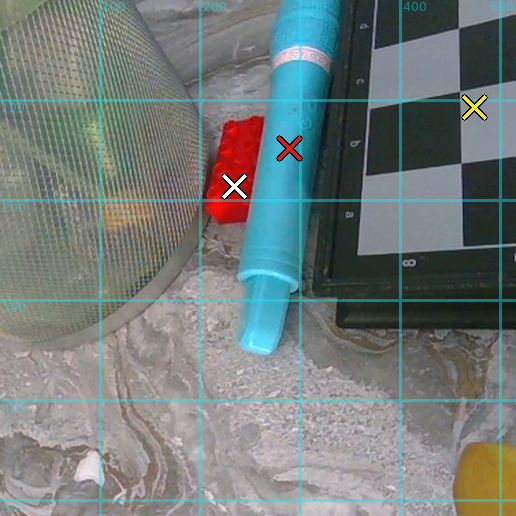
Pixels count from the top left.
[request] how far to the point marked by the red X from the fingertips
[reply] 22.3 cm
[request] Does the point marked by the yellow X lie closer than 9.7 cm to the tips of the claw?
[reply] no
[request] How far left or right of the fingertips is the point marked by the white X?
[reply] right 2.7 cm
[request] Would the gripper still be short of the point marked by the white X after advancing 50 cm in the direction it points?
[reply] no
